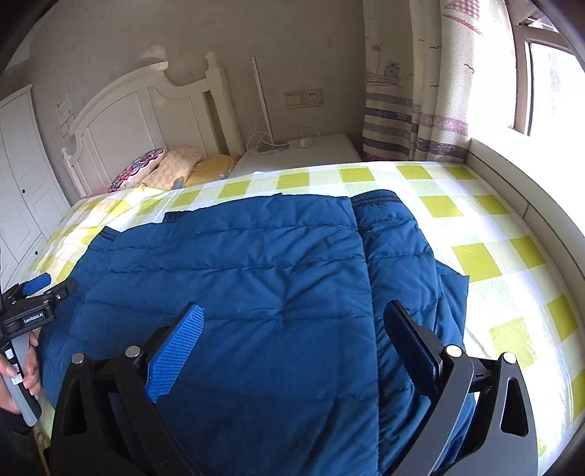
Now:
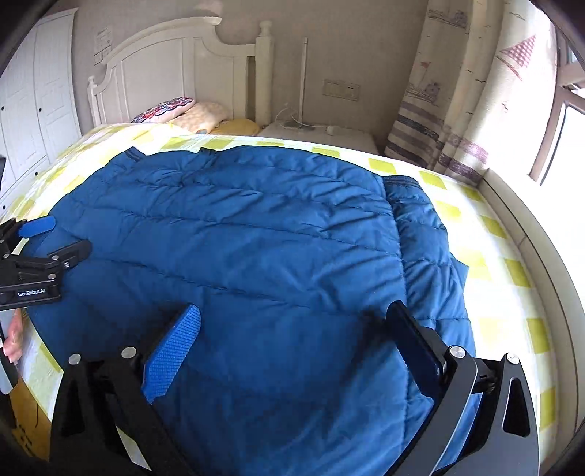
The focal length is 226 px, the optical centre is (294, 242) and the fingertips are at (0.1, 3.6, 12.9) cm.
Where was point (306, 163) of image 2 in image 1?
[260, 214]
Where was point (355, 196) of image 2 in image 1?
[317, 244]
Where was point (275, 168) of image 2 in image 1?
[229, 231]
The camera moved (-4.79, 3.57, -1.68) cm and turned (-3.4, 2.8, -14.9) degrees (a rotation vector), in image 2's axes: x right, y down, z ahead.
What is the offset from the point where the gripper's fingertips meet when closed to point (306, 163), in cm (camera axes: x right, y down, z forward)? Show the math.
In image 1: (260, 214)
Lens distortion: small
Corrected for the turn = (260, 214) rotated by (3.4, -2.8, 14.9) degrees = (259, 191)
Disparity in x = 259 - 306 = -47 px
Pixels from centre = 259 - 294 = -35 px
Depth = (focal length · move right - pixels from centre · move ahead) / disparity = (226 · (-4.79) - (-35) · (-1.68)) / (-47) = (-1082.54 - 58.8) / (-47) = -1141.34 / (-47) = 24.3 cm
Right of the camera ≈ 1.4 cm
Down from the camera ≈ -8.8 cm
From the fingertips = (right, down, depth) - fingertips = (1.4, -8.8, 24.3) - (0.1, 3.6, 12.9) = (1.3, -12.4, 11.4) cm
Would closing now pinch that exact spot? no
